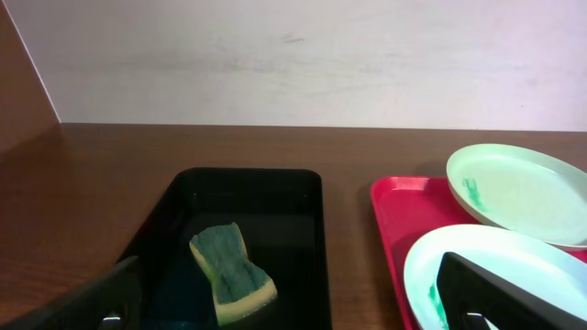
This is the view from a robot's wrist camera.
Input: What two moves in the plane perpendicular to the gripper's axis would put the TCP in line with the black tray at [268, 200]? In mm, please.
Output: 35 mm left, then 145 mm down
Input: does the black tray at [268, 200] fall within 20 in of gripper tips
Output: yes
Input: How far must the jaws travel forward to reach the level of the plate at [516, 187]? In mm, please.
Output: around 278 mm
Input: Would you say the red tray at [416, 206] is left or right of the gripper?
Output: right
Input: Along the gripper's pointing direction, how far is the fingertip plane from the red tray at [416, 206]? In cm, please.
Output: around 25.6 cm
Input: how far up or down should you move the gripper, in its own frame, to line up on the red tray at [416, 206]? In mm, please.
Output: 147 mm down
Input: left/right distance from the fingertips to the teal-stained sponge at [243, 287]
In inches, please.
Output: 1.7 in left
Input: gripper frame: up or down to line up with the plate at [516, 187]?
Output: down
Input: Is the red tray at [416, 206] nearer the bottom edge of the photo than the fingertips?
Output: no
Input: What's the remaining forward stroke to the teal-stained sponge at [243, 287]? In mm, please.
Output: around 110 mm
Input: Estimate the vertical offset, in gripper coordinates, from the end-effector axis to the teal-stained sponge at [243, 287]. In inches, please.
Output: 5.2 in down
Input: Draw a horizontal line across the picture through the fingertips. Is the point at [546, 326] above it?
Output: no
